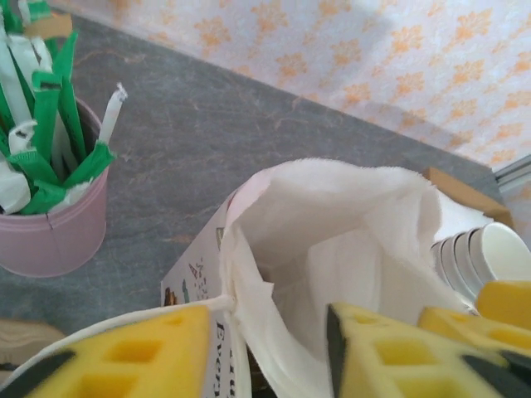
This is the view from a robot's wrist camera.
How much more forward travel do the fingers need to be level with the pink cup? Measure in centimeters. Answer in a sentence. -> Looking down the gripper's axis, the fingertips are behind the pink cup by 12.8 cm.
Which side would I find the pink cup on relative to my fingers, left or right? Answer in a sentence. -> To reach the pink cup, the hand has to go left.
